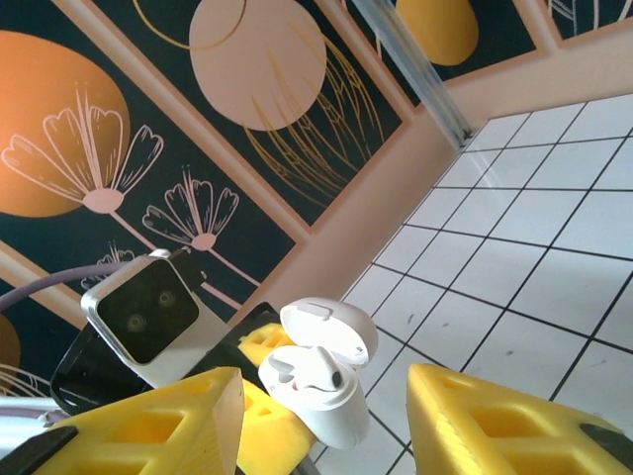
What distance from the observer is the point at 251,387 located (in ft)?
0.537

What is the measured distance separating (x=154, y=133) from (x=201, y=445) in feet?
2.159

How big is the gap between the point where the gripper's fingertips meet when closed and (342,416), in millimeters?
44

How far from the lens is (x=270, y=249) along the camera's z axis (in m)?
0.745

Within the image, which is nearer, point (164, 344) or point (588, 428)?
point (588, 428)

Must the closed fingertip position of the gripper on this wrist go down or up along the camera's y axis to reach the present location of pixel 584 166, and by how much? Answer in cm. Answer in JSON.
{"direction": "up", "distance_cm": 14.0}

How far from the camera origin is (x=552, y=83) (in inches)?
25.92

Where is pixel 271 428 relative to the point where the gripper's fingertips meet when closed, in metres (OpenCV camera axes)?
(-0.018, 0.033, 0.047)

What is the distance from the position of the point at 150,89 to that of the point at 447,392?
2.241 feet

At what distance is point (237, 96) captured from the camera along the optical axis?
0.689 m

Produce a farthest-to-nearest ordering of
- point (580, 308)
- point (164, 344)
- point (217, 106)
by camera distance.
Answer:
1. point (217, 106)
2. point (580, 308)
3. point (164, 344)

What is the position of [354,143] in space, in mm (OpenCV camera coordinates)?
(78, -199, 795)

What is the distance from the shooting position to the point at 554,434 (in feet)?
0.198

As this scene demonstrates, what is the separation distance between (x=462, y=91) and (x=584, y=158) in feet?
1.085

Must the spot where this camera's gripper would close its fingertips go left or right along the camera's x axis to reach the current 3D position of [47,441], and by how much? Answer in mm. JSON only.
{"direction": "left", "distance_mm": 44}

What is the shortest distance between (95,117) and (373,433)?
1.987 feet

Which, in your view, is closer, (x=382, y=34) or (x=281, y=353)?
(x=281, y=353)

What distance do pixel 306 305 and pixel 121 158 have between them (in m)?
0.584

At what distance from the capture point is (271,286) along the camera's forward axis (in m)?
0.751

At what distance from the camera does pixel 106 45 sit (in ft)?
1.946

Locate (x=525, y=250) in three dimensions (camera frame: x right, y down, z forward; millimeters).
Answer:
(276, 12, 511)

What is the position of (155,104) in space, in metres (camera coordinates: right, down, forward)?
(-0.261, -0.224, 0.633)

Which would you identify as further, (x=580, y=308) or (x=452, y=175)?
(x=452, y=175)

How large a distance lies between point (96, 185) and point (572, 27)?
760 mm

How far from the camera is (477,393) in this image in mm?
74

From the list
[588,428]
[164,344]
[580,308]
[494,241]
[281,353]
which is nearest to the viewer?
[588,428]

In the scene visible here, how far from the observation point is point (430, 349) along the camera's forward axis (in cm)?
50.7
